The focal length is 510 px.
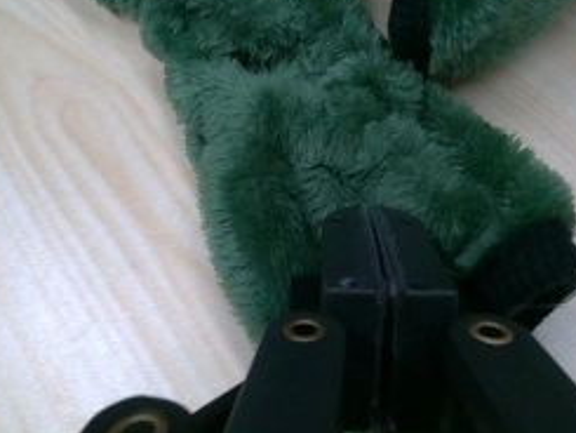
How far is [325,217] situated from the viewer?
92 millimetres

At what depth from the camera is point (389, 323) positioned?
0.07 metres

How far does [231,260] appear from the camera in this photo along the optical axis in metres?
0.09

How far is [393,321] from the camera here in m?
0.07

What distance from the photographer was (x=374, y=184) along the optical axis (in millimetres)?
98

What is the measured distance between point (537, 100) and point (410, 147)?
2.05 inches

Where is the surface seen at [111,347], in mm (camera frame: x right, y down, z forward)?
(-39, 29, 118)

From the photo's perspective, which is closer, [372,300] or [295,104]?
[372,300]

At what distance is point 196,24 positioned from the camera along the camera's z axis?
0.12 m

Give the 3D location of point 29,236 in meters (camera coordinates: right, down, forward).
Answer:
(-0.065, 0.005, 0.132)

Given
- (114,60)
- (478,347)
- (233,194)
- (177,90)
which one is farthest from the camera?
(114,60)

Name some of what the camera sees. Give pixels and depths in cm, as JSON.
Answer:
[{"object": "black cuff", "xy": [525, 269], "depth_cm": 7.8}]

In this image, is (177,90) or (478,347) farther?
(177,90)

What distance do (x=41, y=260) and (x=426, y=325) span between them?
0.326ft

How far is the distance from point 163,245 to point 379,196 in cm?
5.7

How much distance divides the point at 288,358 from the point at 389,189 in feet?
0.15

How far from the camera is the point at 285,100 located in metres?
0.10

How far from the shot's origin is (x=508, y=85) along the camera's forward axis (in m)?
0.13
